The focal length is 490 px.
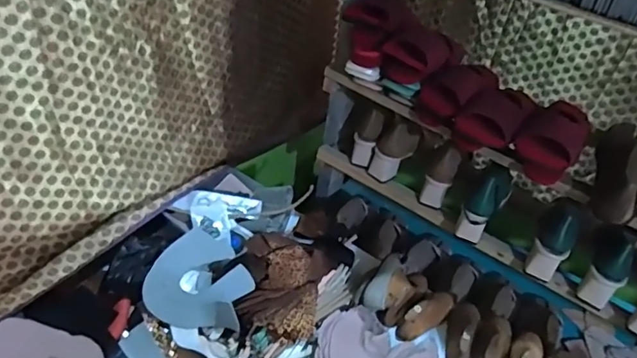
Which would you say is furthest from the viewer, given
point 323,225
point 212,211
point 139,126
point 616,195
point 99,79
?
point 323,225

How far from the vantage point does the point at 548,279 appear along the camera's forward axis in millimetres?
861

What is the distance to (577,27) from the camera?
973mm

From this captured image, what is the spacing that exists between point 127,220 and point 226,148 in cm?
26.7

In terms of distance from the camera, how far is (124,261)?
2.825ft

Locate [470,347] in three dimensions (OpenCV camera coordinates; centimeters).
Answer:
(25.8, 28.6, 84.5)

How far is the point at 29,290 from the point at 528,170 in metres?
0.834

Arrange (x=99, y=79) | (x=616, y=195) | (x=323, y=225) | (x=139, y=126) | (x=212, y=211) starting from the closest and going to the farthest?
1. (x=616, y=195)
2. (x=99, y=79)
3. (x=139, y=126)
4. (x=212, y=211)
5. (x=323, y=225)

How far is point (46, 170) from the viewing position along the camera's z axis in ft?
2.521

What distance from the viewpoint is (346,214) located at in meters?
1.168

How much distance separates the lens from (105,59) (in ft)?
2.508

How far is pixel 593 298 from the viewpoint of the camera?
0.838 metres

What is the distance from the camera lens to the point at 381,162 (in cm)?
100.8

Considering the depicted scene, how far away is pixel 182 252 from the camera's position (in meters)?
0.872

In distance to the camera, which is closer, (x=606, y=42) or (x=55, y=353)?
(x=55, y=353)

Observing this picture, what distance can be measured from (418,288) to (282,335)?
279mm

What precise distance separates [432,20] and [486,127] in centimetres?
46.3

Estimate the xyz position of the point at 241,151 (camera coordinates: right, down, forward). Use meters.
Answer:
(-0.181, -0.066, 1.157)

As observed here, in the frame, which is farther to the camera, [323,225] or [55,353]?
[323,225]

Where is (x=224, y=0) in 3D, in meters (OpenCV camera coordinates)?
(-0.172, -0.327, 0.891)

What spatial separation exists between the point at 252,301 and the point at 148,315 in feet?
0.575

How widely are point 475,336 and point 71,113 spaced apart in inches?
30.39

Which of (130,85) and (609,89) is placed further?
(609,89)
